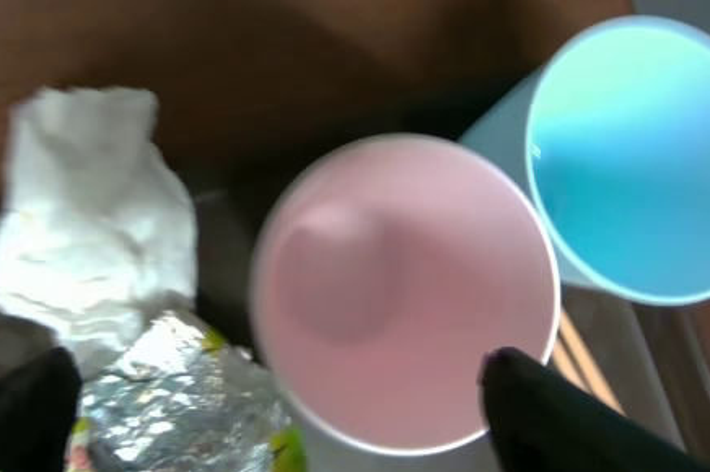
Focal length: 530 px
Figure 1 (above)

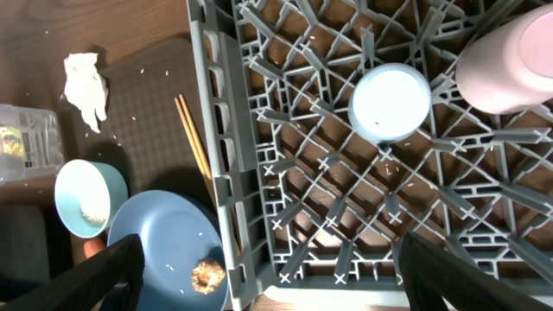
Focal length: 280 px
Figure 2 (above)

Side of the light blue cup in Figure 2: right.
